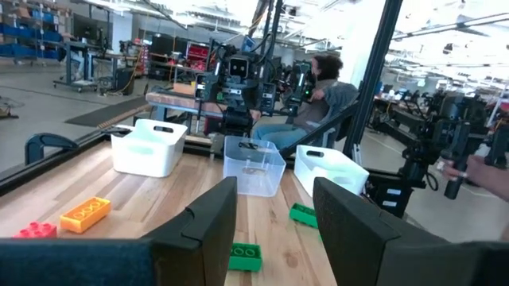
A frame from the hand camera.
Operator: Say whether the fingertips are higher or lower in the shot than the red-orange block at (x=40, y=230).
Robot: higher
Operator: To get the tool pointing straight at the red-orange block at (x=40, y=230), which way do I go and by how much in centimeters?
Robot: left by 28.9, down by 16.0
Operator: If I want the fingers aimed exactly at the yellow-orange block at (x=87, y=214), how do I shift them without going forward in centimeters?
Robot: left by 26.2, down by 17.1
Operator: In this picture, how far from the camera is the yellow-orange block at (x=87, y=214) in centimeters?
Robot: 38.1
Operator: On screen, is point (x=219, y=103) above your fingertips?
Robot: yes
